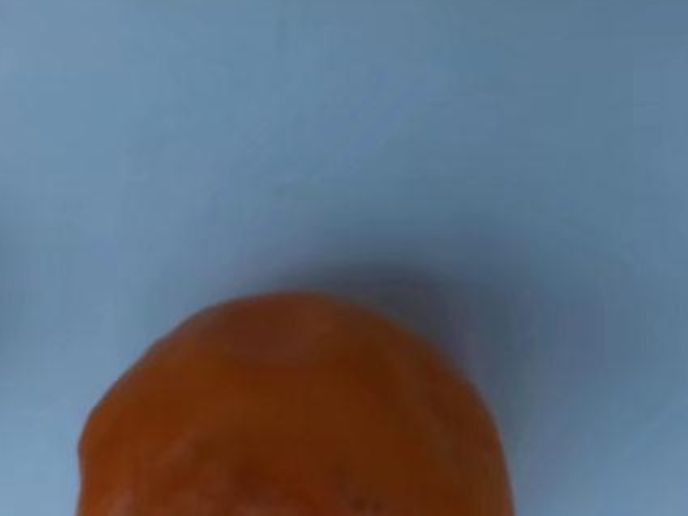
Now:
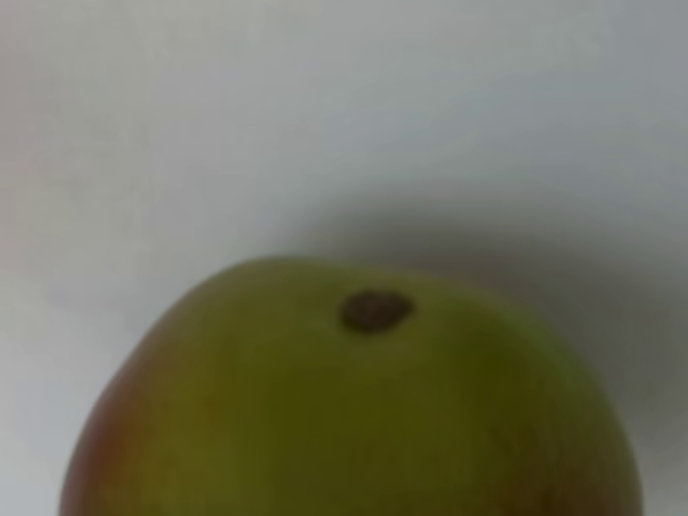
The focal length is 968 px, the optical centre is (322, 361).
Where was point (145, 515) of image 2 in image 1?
out of view
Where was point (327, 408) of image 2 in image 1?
out of view
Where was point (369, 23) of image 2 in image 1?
out of view
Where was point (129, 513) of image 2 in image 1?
out of view
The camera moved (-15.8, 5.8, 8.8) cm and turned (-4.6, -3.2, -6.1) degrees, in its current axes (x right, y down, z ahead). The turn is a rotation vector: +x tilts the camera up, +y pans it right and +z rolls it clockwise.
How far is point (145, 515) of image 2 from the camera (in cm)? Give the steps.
In image 1: out of view, so can't triangulate
Estimated depth ≈ 9.7 cm
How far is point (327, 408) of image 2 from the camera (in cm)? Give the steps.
In image 1: out of view, so can't triangulate
Estimated depth ≈ 9.7 cm
